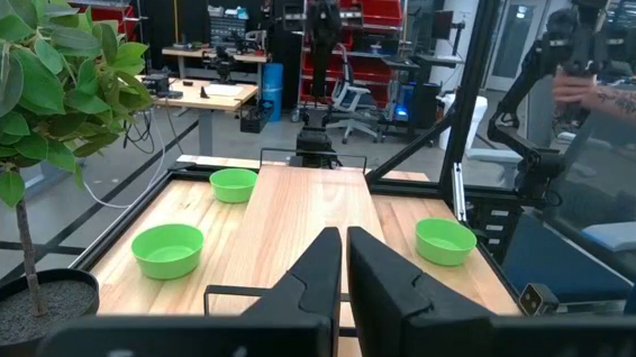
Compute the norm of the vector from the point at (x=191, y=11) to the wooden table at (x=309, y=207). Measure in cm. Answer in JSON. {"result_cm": 362.7}
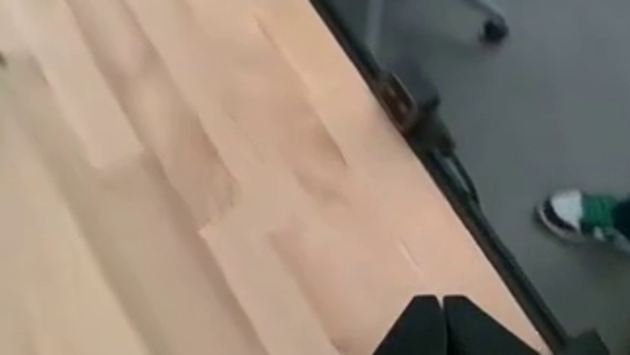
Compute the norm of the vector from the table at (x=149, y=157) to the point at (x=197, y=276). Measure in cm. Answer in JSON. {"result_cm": 11.1}
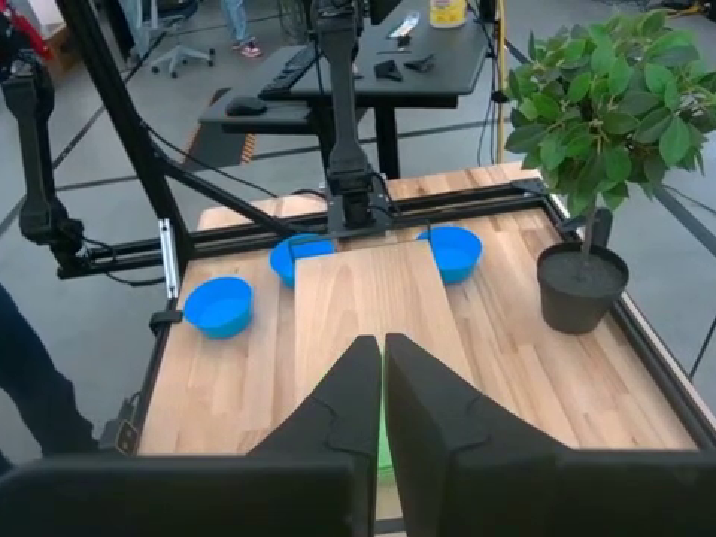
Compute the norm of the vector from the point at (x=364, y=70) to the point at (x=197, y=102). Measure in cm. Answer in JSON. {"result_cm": 287.6}
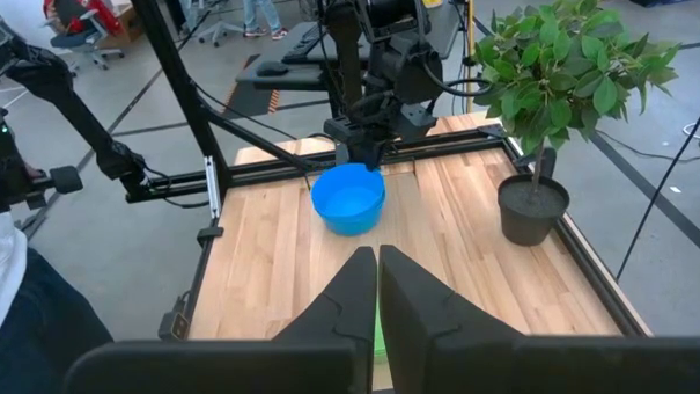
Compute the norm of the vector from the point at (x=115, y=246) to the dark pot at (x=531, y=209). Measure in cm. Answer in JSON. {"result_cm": 220.0}
